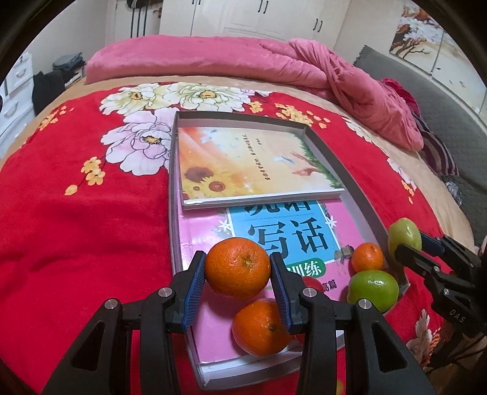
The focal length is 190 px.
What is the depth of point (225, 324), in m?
0.117
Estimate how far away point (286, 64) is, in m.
0.510
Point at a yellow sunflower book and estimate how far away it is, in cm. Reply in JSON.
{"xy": [229, 166], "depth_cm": 20.5}
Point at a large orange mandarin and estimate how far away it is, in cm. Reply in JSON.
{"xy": [237, 266], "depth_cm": 10.1}
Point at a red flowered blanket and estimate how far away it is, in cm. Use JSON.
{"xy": [85, 233], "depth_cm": 12.9}
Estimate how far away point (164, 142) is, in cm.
22.4
